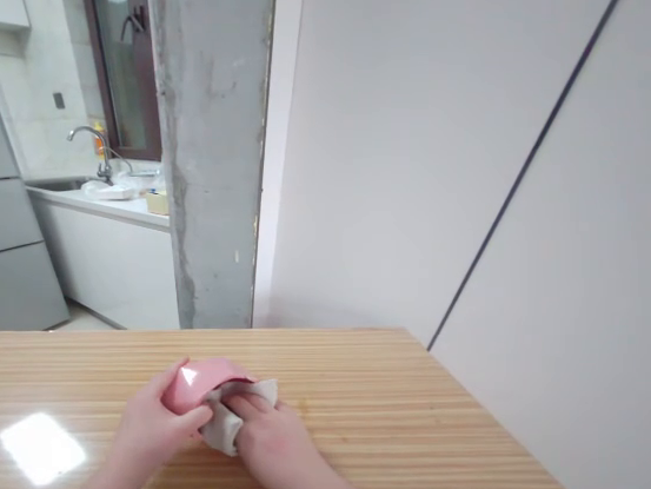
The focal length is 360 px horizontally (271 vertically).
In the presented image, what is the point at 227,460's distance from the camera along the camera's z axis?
1.024ft

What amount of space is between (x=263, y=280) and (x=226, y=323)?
188 millimetres

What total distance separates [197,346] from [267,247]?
1.111 ft

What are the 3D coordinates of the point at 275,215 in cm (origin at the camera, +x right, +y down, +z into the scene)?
(-10.4, -7.6, 77.0)

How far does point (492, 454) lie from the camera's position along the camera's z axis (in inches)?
16.36

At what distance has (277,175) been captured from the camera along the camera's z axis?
73.6 cm

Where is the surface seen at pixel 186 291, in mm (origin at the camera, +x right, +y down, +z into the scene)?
(-364, 157, 912)

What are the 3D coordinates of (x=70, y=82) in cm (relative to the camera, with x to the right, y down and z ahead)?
(-129.5, -110.4, 182.2)

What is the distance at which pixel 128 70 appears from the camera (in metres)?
1.769

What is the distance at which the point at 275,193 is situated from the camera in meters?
0.755

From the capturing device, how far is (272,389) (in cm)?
36.1

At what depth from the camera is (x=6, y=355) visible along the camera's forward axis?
42.9cm

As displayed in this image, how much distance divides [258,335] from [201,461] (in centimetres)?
30.3

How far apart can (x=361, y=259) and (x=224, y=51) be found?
21.13 inches

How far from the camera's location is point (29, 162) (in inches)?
81.09

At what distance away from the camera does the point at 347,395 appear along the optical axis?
1.572 ft
